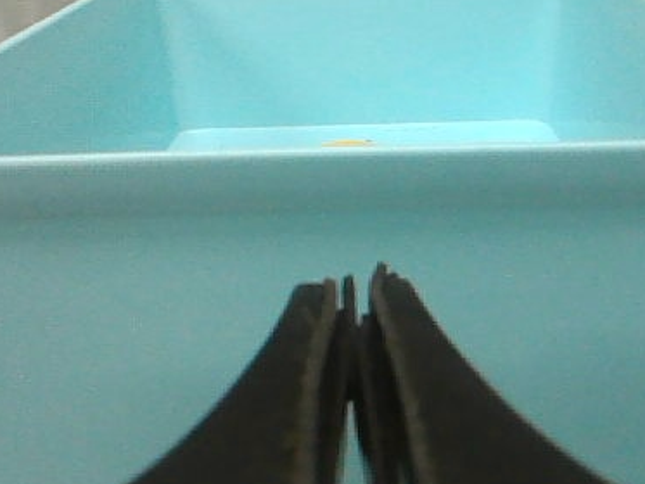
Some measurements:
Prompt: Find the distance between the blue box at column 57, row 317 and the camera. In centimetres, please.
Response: Somewhere near 20.7 cm.

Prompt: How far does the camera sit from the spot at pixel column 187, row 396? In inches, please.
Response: Around 8.6 in.

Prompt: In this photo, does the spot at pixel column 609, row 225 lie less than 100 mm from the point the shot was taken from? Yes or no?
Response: No

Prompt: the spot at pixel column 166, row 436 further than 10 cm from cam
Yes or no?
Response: Yes

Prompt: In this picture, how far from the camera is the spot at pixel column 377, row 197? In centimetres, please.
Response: Estimated at 18.6 cm.

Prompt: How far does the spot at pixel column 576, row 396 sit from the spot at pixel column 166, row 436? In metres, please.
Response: About 0.102 m, straight-line.

